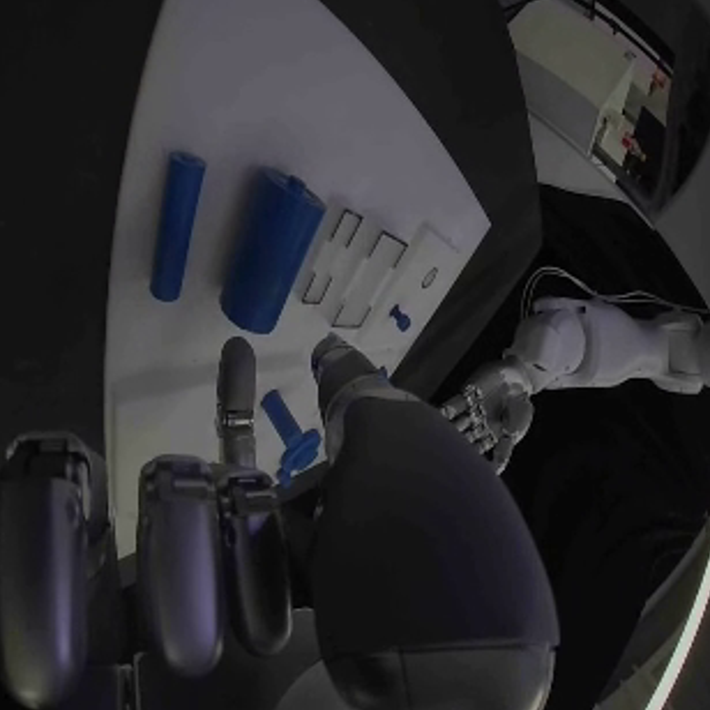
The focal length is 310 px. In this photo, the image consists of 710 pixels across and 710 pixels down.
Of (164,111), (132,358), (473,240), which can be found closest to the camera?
(164,111)

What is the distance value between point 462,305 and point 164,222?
47.6cm

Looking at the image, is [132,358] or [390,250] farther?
[390,250]

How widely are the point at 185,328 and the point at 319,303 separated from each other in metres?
0.090

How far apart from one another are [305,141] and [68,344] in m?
0.142

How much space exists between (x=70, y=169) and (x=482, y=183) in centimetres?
33.7

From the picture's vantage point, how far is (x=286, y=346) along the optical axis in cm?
23.4

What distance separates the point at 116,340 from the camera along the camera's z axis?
0.126m

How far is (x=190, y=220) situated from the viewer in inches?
4.46

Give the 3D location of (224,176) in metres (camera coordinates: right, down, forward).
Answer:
(-0.056, -0.068, 0.128)

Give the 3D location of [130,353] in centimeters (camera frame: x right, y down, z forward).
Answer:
(-11.7, -0.5, 13.6)

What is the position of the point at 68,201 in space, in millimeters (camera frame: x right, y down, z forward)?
(-103, -54, 81)

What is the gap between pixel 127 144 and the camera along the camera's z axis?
0.295 ft

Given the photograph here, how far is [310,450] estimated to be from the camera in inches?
14.73

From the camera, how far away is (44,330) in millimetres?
93

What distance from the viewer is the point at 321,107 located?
14.1 cm

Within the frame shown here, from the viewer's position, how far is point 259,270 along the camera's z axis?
0.462ft

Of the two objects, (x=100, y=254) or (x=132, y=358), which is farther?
(x=132, y=358)

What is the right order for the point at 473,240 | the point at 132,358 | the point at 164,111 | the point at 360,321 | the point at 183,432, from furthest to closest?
the point at 473,240 → the point at 360,321 → the point at 183,432 → the point at 132,358 → the point at 164,111

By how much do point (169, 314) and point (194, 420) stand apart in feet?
0.232

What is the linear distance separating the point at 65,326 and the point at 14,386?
3.8 centimetres

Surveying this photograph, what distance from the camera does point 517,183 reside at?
370 mm

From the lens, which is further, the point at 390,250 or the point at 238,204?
the point at 390,250
